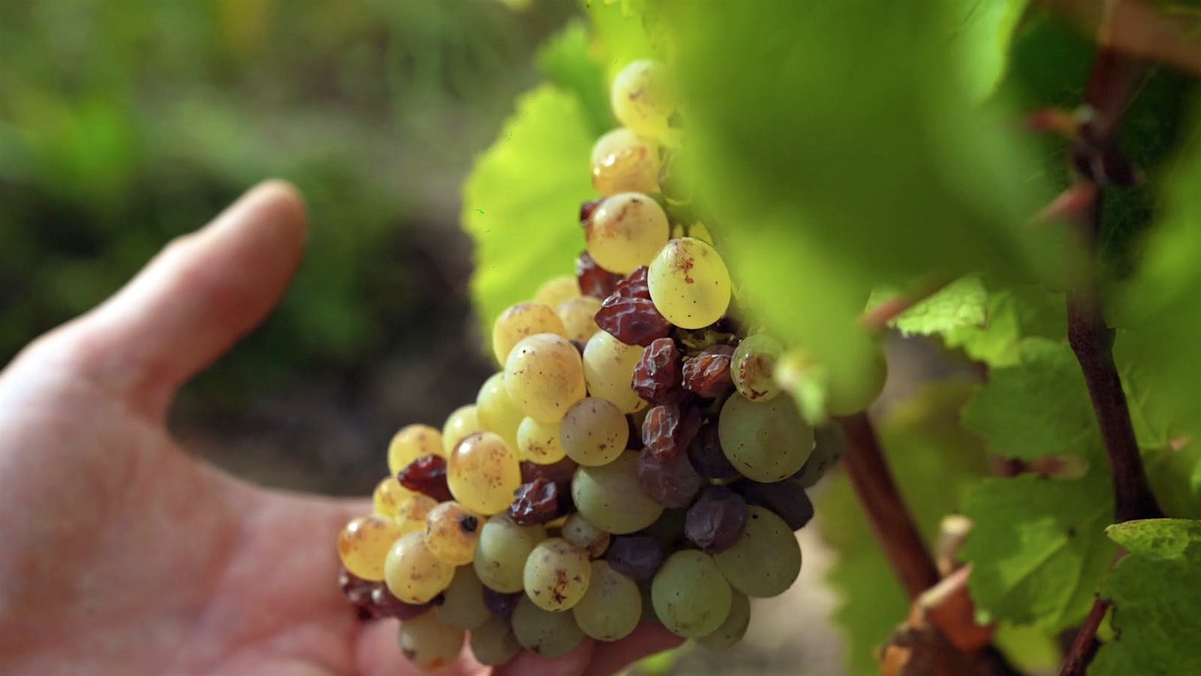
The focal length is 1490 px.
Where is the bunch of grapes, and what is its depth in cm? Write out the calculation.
Location: (602, 446)
Opposite edges: (486, 663), (674, 105)
Apparent size = √((674 − 486)² + (663 − 105)²) = 589 px
Actual size ≈ 10.8 cm
Depth = focal length × actual size / apparent size = 1490 × 10.8 / 589 = 27.3 cm
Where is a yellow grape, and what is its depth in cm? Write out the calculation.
Location: (690, 283)
Opposite edges: (672, 239), (706, 325)
Apparent size = √((706 − 672)² + (325 − 239)²) = 92 px
Actual size ≈ 1.5 cm
Depth = focal length × actual size / apparent size = 1490 × 1.5 / 92 = 24.3 cm
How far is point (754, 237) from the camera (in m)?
0.179
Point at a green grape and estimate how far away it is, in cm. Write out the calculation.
Location: (764, 438)
Opposite edges: (720, 416), (808, 457)
Apparent size = √((808 − 720)² + (457 − 416)²) = 97 px
Actual size ≈ 1.7 cm
Depth = focal length × actual size / apparent size = 1490 × 1.7 / 97 = 26.1 cm
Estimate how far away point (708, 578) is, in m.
0.269
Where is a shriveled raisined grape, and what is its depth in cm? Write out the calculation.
Location: (780, 499)
Opposite edges: (736, 482), (812, 513)
Apparent size = √((812 − 736)² + (513 − 482)²) = 82 px
Actual size ≈ 1.5 cm
Depth = focal length × actual size / apparent size = 1490 × 1.5 / 82 = 27.3 cm
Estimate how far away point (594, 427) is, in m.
0.264
